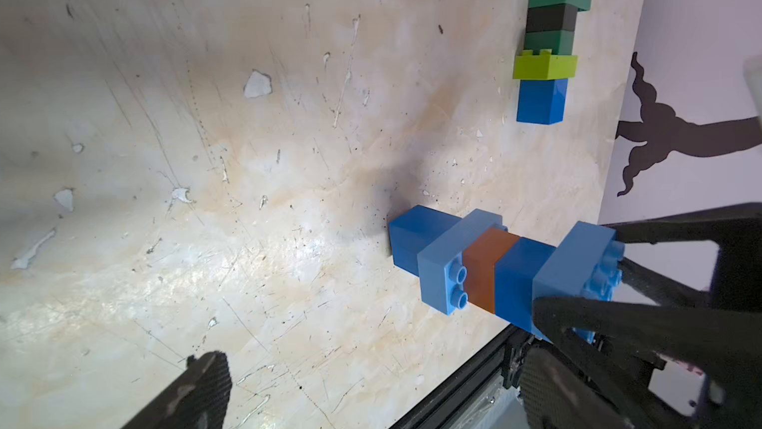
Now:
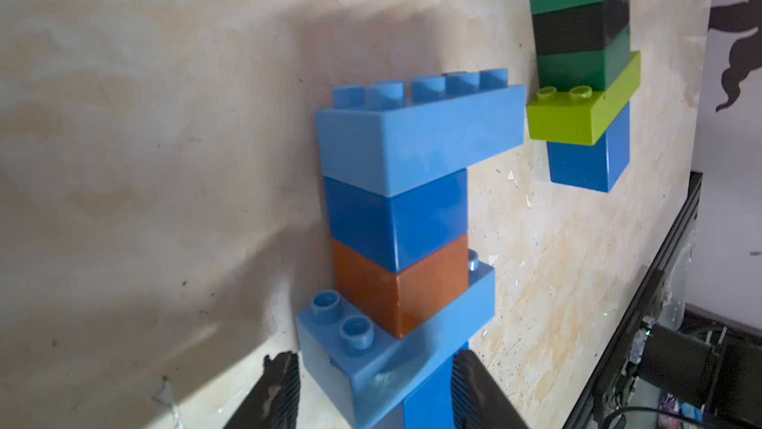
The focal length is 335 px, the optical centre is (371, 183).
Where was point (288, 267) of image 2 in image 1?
[410, 16]
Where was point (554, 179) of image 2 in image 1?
[518, 118]
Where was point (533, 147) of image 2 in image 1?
[512, 85]
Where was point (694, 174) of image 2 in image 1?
hidden
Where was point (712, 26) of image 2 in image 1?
[619, 134]
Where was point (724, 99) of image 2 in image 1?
[623, 188]
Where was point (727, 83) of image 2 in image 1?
[626, 176]
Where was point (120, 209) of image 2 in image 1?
out of view
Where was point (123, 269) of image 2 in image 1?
out of view
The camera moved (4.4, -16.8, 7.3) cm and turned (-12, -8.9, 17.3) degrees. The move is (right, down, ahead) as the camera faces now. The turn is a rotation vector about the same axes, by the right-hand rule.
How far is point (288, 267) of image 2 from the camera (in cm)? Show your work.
Same point in image 1: (410, 16)
Lens distortion: small, but non-square pixels can throw off triangulation
Depth by eye ≈ 10.5 cm
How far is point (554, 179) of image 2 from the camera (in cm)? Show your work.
Same point in image 1: (518, 118)
Lens distortion: small
With the camera's turn undone = (518, 118) rotated by (12, 8.9, -17.3) degrees = (557, -26)
Parallax in y = -26 - 179 = -205 px
Pixels from centre = -26 - 183 = -209 px
Depth = (focal length * move down - pixels from centre * move ahead) / parallax = (335 * (-16.8) - (-209) * 7.3) / (-205) = (-5628 - (-1525.7)) / (-205) = -4102.3 / (-205) = 20.0 cm
